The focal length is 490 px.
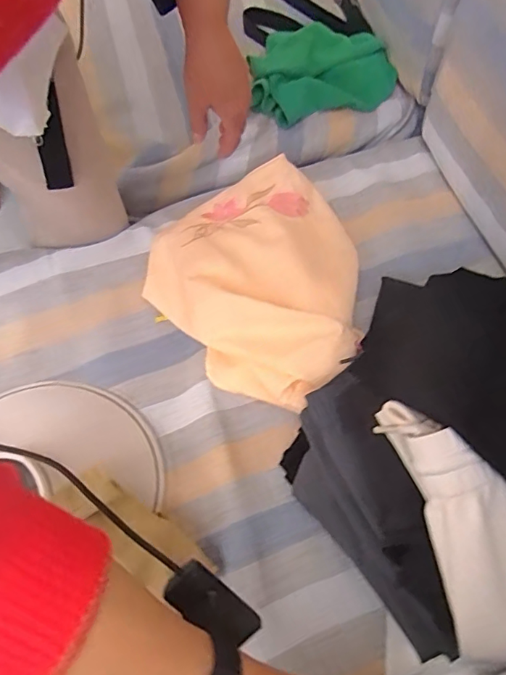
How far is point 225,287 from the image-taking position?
61.9cm

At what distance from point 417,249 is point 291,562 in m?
0.45

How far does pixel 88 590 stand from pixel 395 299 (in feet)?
1.54

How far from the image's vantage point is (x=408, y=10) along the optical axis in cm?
76.7

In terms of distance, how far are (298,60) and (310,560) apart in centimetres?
75.5

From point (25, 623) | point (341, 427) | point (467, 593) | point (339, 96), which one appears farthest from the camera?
point (339, 96)

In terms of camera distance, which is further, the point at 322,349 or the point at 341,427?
the point at 322,349

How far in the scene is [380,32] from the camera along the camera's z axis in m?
0.86

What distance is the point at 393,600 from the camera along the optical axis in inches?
18.11

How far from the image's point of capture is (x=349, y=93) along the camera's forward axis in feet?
2.77

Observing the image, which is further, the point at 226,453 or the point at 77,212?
the point at 77,212

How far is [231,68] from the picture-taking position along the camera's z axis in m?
0.50

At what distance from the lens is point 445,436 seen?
16.01 inches

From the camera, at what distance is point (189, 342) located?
652 millimetres

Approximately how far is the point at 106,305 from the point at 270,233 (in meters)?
0.25

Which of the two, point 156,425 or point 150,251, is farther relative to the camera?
point 150,251

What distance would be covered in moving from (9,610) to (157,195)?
2.242 feet

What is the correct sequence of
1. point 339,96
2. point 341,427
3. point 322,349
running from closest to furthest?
1. point 341,427
2. point 322,349
3. point 339,96

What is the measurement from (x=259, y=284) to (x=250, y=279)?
0.59 inches

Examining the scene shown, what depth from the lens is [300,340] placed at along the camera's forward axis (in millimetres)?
582

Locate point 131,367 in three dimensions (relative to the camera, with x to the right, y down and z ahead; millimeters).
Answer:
(-161, 40, 655)

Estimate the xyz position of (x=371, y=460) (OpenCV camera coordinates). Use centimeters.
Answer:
(11.5, 11.9, 47.7)

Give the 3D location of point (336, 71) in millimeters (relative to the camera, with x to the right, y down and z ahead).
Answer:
(146, -463, 861)
